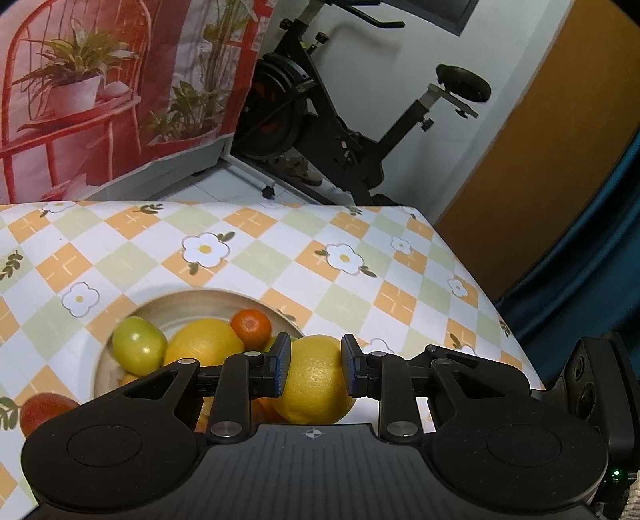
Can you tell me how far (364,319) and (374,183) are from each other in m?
0.98

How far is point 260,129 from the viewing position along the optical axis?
120.9 centimetres

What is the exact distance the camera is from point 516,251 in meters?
0.72

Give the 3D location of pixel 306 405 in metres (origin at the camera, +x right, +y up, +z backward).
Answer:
(-0.004, -0.070, -0.145)

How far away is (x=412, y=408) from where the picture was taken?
2.69 inches

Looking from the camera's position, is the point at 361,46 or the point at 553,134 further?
the point at 361,46

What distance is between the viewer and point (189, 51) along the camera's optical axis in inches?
26.40

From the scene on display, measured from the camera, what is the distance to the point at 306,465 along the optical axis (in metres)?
0.05

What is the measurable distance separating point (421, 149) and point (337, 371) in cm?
134.2

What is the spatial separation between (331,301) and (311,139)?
1028 millimetres

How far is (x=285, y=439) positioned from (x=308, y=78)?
1246mm

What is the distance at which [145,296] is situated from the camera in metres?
0.27

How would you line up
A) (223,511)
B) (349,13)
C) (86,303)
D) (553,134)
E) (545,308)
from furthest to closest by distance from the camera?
1. (349,13)
2. (545,308)
3. (553,134)
4. (86,303)
5. (223,511)

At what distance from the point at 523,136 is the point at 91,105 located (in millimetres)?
1091

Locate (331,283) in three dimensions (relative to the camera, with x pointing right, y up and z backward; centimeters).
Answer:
(2.2, -1.5, -36.8)

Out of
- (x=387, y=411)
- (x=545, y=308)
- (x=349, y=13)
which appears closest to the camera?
(x=387, y=411)

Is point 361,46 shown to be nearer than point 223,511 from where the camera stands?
No

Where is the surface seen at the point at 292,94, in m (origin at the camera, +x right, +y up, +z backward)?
(-0.085, 0.698, -1.039)

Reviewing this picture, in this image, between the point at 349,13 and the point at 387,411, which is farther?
the point at 349,13

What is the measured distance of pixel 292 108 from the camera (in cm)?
109.6

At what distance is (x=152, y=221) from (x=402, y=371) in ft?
1.15

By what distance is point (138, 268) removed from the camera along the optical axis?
28.5 cm

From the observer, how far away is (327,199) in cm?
139.9
